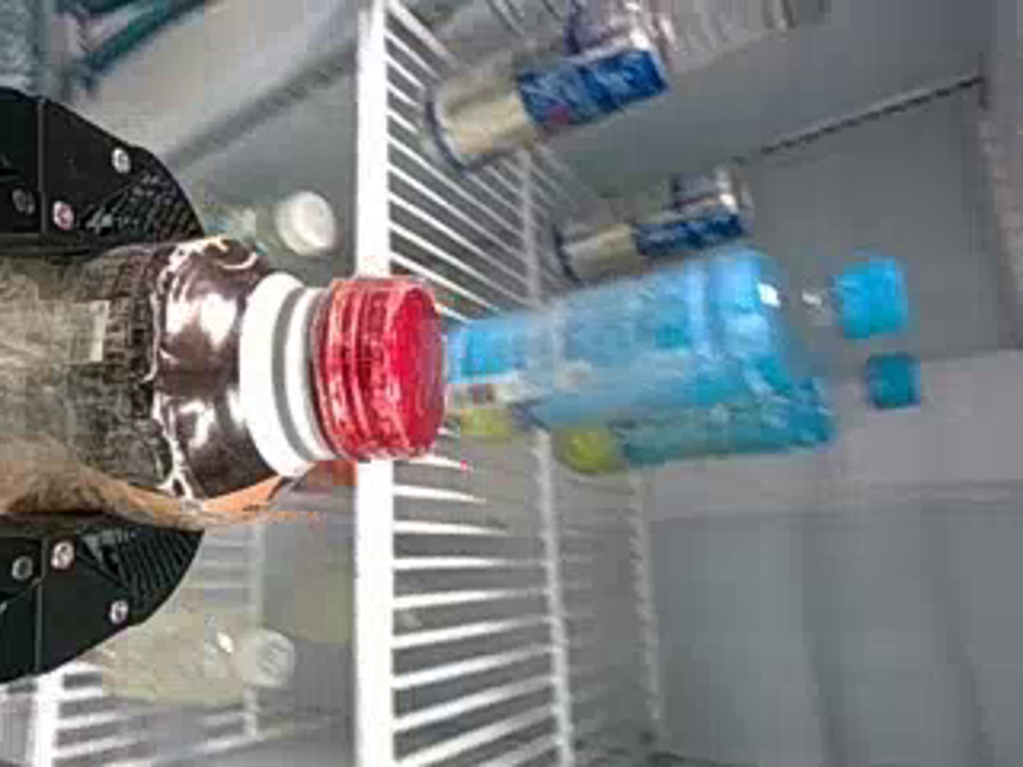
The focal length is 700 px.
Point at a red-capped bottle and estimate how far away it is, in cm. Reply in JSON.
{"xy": [132, 381], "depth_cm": 12.7}
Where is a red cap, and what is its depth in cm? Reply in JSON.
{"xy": [378, 330], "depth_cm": 13.5}
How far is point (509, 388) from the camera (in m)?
0.337
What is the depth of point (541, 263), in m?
0.495
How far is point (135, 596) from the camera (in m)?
0.141
